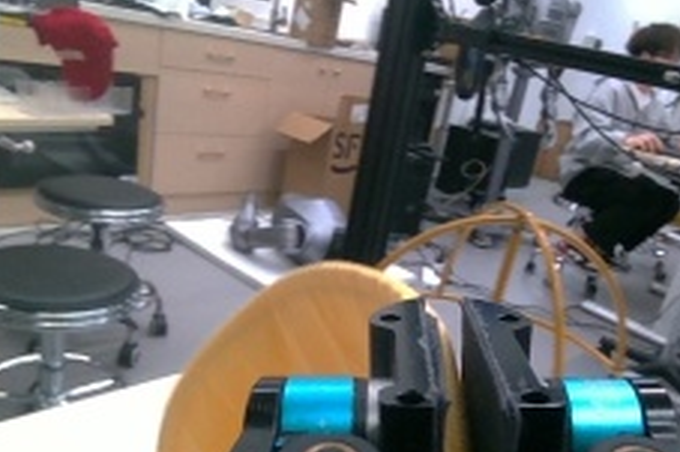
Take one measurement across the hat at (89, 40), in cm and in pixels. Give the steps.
True size: about 13.5 cm
Opposite edges: (62, 59), (109, 28)
Size in pixels = sqrt((109 - 62)^2 + (59 - 28)^2) = 56 px
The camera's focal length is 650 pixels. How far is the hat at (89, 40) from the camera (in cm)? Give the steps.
Depth = focal length * true size / size in pixels = 650 * 13.5 / 56 = 156.7 cm
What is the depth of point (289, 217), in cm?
265.5
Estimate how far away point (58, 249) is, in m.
1.372
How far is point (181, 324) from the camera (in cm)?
212.7
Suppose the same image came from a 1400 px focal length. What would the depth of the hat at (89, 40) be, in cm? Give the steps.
Depth = focal length * true size / size in pixels = 1400 * 13.5 / 56 = 337.5 cm
